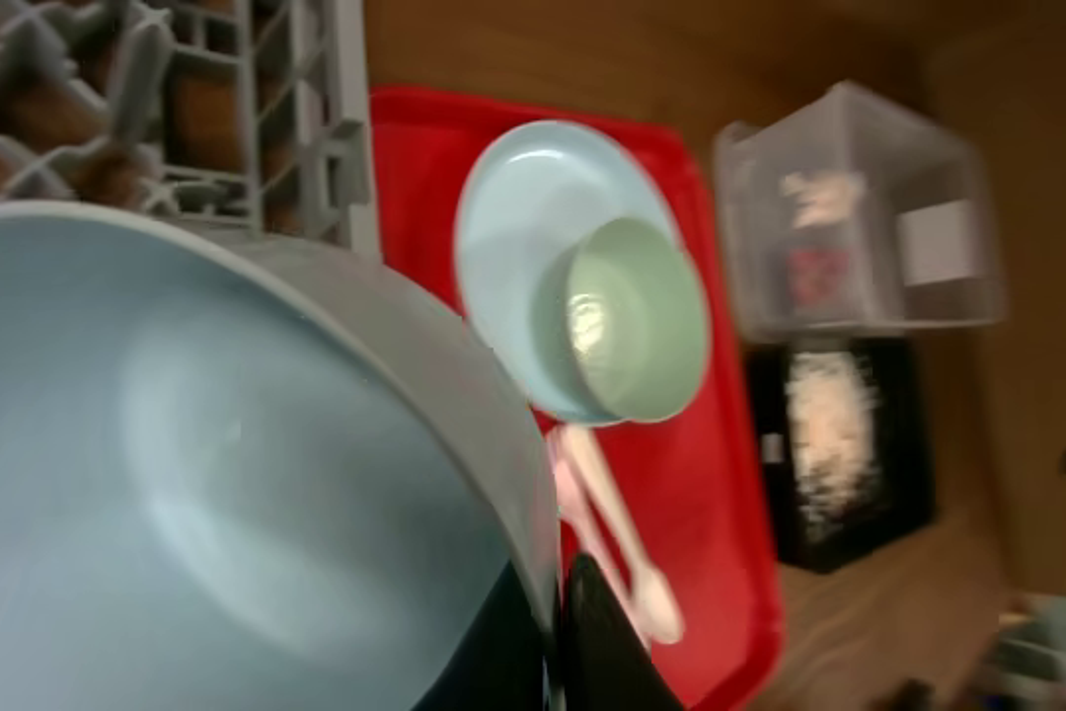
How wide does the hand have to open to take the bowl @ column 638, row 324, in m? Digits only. 0.09
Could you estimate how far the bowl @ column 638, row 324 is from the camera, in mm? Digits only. 429
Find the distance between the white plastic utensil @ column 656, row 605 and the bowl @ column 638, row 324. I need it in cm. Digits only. 18
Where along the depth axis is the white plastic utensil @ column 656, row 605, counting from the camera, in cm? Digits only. 40
